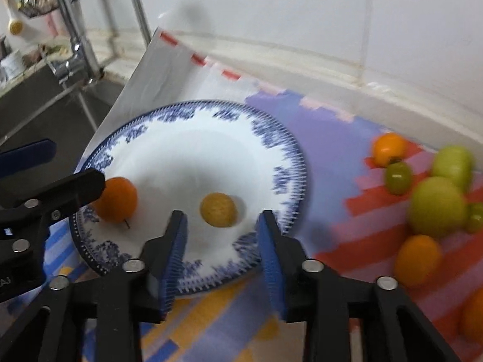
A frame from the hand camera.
[request] After trading the spots of the orange fruit @ (117, 203) and the small yellow fruit @ (217, 208), which way would the orange fruit @ (117, 203) have moved in the picture, left or right?
[reply] right
[request] If a robot asked for the rightmost of the orange fruit @ (117, 203) and the small yellow fruit @ (217, 208) picked the orange fruit @ (117, 203), did it make a mistake?
[reply] yes
